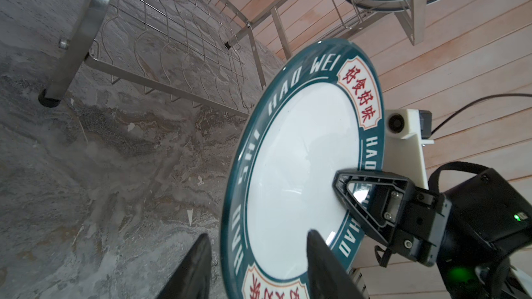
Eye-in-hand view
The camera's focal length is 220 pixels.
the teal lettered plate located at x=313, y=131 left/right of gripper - right
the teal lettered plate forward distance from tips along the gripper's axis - 9.1 cm
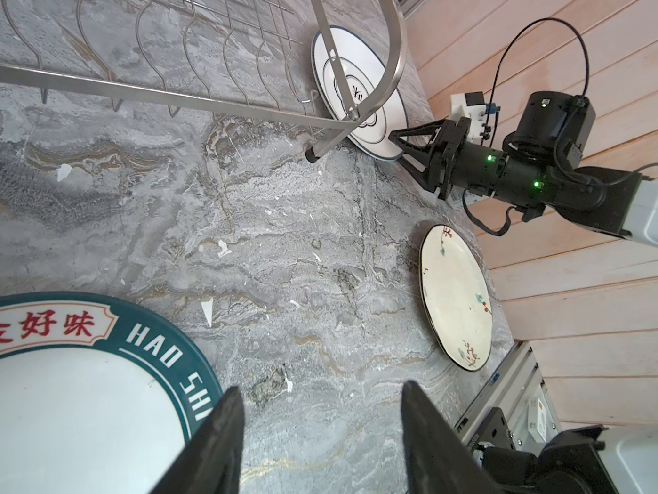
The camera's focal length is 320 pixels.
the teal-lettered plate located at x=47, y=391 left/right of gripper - left
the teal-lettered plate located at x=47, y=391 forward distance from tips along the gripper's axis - 5.9 cm
